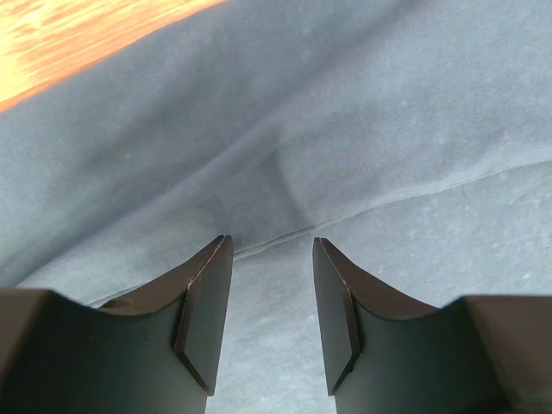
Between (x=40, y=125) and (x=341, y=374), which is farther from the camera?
(x=40, y=125)

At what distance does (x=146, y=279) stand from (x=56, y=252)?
1.71 inches

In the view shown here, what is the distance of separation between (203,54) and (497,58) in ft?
0.403

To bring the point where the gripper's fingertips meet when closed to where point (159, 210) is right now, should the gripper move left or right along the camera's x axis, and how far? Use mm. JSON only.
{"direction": "left", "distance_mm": 51}

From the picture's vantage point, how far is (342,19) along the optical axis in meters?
0.134

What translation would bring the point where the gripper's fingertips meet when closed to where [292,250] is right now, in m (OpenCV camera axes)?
(0.010, 0.004, 0.018)

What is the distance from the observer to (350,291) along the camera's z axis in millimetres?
87

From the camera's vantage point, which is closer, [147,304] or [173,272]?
[147,304]

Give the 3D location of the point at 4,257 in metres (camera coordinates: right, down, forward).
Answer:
(-0.129, 0.024, 0.158)

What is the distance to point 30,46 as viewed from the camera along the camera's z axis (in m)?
0.131

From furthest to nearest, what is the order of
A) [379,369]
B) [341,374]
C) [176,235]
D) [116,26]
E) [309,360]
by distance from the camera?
[309,360] → [176,235] → [116,26] → [341,374] → [379,369]

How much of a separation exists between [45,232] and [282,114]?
122mm

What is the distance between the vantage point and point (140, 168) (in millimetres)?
148

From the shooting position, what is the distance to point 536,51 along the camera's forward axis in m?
0.141

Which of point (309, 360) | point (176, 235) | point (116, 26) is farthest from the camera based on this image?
point (309, 360)

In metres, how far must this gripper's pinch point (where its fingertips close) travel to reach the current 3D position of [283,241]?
0.017

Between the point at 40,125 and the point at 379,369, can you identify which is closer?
the point at 379,369

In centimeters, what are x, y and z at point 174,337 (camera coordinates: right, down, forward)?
(-2.1, 2.7, 6.9)

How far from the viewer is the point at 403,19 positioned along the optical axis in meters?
0.135

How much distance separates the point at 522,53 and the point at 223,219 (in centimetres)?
14.8

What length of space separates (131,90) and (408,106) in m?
0.118

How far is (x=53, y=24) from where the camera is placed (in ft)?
0.423

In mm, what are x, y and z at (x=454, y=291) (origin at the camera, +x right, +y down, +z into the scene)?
(96, 46, 182)

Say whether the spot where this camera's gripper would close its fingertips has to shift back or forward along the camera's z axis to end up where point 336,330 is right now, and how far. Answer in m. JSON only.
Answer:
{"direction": "back", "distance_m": 0.058}

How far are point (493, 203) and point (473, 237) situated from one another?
2.0 cm

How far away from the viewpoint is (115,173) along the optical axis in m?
0.148

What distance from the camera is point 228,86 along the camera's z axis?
14.0cm
